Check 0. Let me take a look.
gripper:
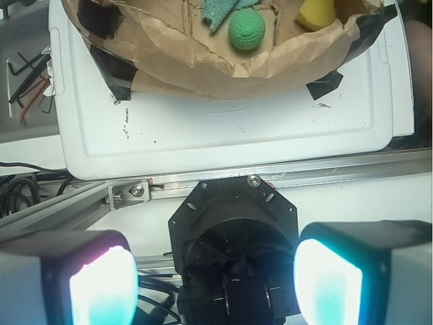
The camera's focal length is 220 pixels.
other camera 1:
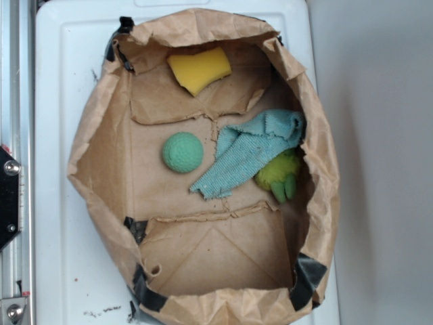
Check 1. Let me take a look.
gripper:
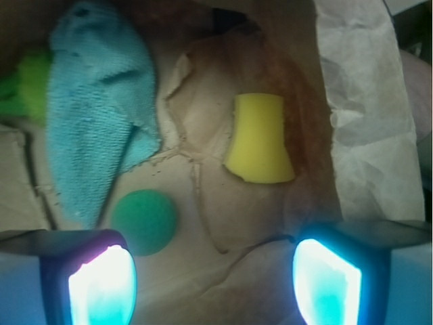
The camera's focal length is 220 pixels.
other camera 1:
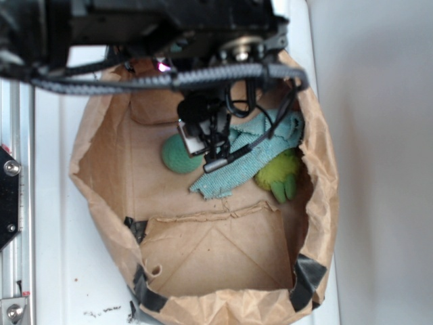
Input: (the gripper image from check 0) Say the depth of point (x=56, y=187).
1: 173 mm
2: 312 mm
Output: 2
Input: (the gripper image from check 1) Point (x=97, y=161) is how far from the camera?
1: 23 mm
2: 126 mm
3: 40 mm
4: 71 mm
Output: 2
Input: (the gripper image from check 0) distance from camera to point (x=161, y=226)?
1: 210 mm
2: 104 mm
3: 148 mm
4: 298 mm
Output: 4
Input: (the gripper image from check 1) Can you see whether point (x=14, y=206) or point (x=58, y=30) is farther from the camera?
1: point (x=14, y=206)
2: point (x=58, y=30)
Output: 1
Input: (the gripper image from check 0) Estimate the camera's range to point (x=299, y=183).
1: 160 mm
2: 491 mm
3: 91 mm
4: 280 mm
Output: 4
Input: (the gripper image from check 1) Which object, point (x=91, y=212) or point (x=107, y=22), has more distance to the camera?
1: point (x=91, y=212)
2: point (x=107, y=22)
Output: 1
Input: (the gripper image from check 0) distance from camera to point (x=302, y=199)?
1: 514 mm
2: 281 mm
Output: 2
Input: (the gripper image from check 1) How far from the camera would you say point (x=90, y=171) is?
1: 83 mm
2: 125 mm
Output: 2
